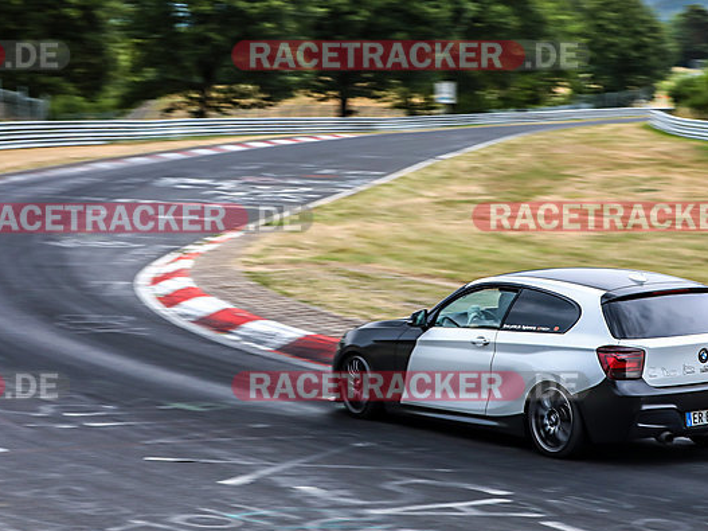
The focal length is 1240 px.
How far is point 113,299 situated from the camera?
55.5 feet

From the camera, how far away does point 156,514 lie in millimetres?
7844

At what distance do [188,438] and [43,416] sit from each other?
5.05 feet

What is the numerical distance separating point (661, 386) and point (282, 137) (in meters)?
36.8

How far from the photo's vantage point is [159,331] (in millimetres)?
14833

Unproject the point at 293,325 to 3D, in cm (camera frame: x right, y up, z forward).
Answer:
(-72, -72, 1480)

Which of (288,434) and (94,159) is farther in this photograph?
(94,159)

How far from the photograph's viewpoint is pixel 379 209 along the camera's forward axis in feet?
86.7

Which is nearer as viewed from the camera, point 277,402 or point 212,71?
point 277,402

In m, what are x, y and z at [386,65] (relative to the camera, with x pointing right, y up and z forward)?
(1.80, 11.18, 68.92)

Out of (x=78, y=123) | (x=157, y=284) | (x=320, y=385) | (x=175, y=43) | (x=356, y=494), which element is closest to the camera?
(x=356, y=494)

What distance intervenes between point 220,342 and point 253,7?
47.0 m

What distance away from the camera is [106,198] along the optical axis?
27.1m

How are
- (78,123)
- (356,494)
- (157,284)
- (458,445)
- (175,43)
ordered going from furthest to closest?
(175,43)
(78,123)
(157,284)
(458,445)
(356,494)

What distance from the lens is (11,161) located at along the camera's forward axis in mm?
34780

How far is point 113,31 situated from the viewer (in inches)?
2177

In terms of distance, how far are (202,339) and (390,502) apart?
6600mm

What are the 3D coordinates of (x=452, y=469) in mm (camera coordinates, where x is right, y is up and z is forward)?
(717, -1493, 9036)

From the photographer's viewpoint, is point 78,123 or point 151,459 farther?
point 78,123

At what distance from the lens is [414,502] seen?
809 cm

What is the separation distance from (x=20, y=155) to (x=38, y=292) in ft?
67.8

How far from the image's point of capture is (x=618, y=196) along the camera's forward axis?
93.8 ft

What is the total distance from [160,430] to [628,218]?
16498mm
